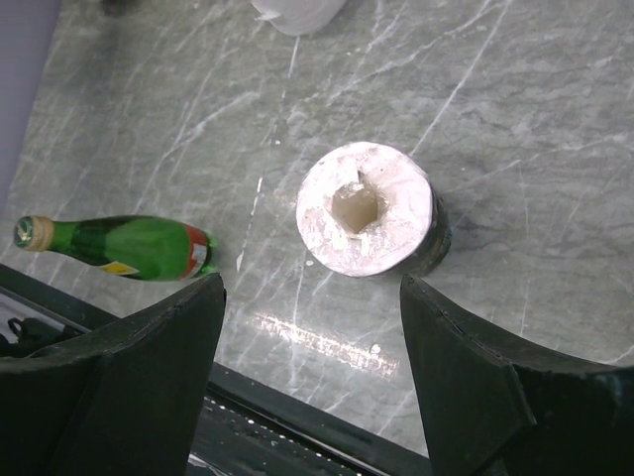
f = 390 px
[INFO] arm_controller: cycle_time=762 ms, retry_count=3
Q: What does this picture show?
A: A gripper's two dark fingers reach over a grey marbled surface that holds a green bottle lying on its side and a round object with a pale top and a hole in the middle.
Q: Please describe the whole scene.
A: The camera looks down on a grey surface with white marble-like veins, with two dark gripper fingers at the bottom of the view. A green bottle lies on its side at the left, and a round object with a pale, rough top and a central hole sits near the middle. Part of a whitish object is cut off at the top edge, and a dark strip runs along the lower left.
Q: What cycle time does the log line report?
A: The log line reports a cycle time of 762 ms.
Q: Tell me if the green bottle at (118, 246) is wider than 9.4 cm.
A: no
